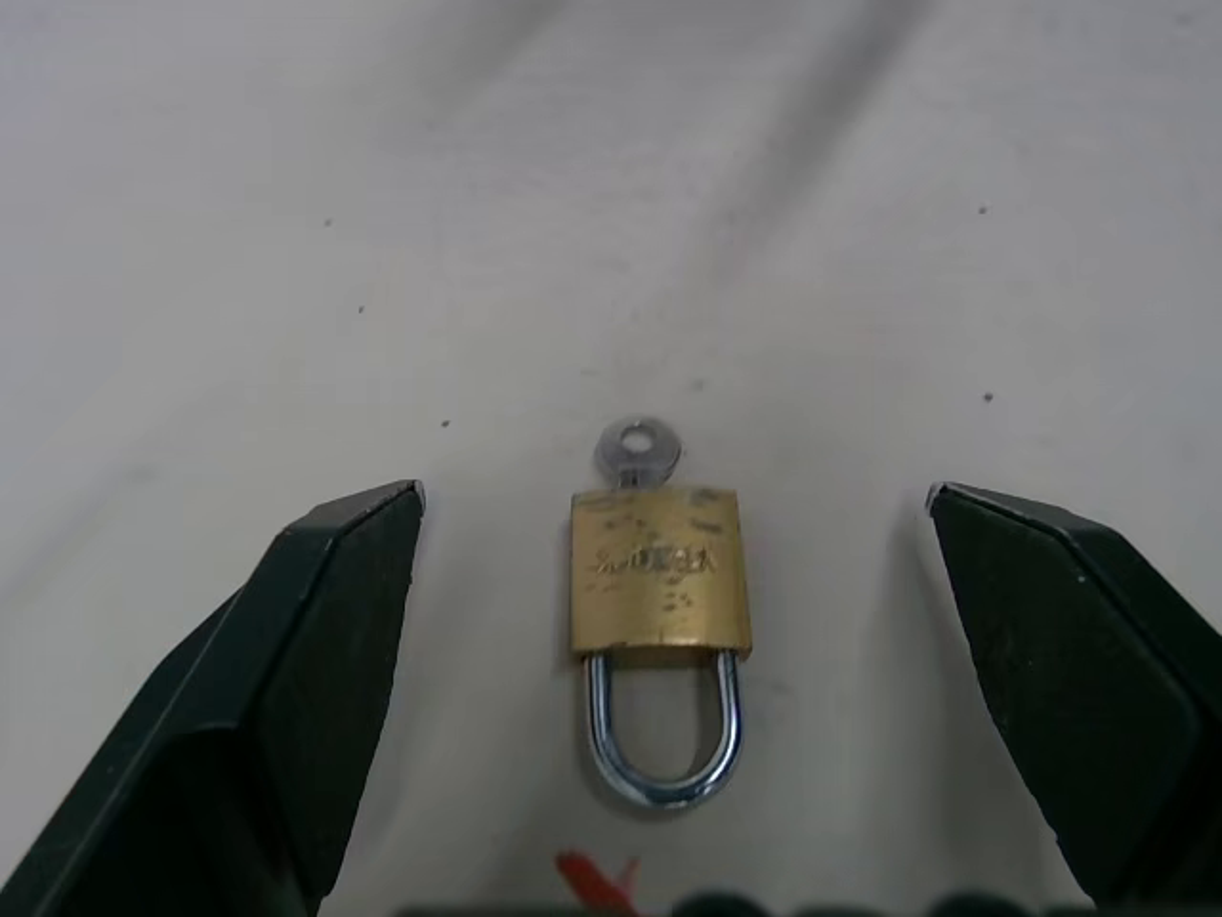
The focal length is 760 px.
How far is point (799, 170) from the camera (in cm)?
13.7
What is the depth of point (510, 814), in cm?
8.5
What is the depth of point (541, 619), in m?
0.097
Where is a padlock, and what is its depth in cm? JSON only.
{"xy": [659, 577], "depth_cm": 9.1}
